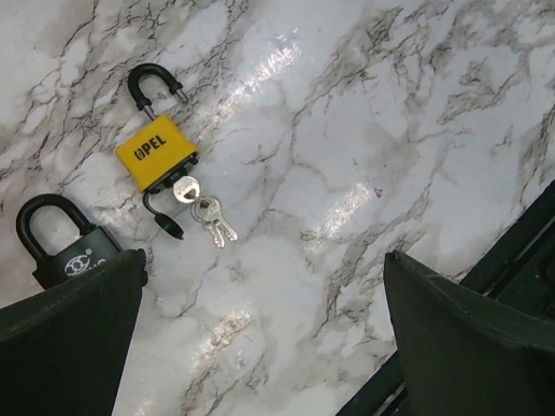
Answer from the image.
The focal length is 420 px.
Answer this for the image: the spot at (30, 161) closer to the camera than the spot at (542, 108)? yes
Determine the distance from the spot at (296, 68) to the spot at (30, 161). That's roughly 20.3 cm.
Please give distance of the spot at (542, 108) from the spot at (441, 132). Looks like 10.6 cm.
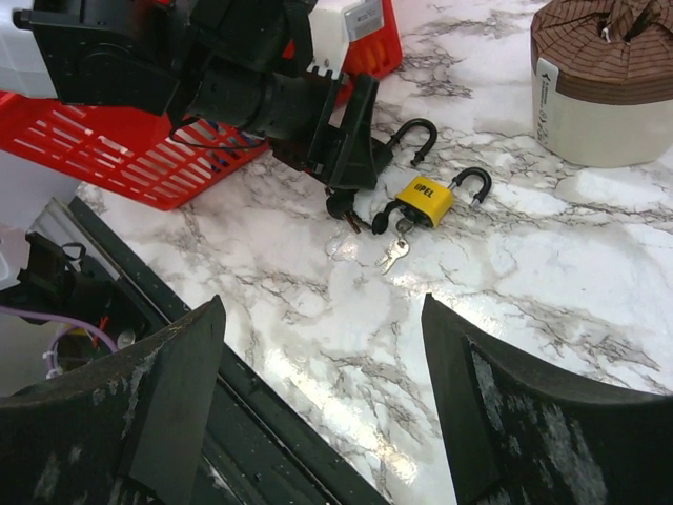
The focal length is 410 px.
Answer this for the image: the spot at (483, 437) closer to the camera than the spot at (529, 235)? yes
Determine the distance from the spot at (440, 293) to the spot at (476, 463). That's roughly 30.1 cm.
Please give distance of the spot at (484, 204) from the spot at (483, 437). Looks like 34.1 cm.
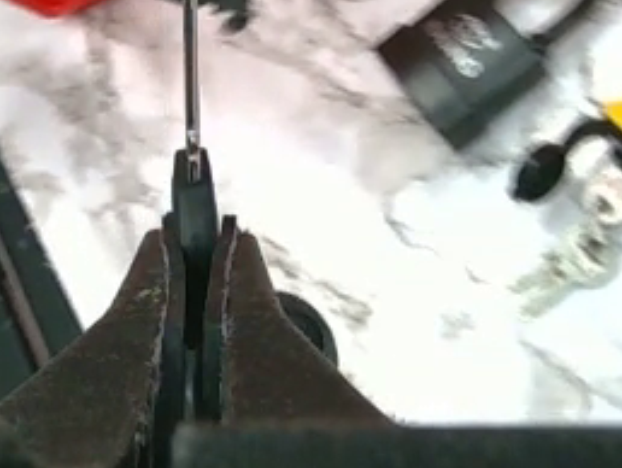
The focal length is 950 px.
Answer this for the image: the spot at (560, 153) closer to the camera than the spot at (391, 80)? yes
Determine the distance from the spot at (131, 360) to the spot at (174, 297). That's roughly 2.0 cm.
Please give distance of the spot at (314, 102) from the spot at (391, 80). Looks like 3.9 cm.
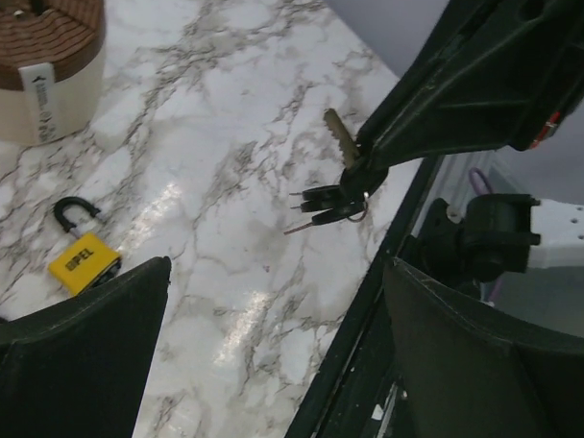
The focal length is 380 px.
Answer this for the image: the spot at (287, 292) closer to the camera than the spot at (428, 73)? no
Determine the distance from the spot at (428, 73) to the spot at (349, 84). That's roughly 43.2 cm.
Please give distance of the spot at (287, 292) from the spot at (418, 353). Looks like 30.6 cm.
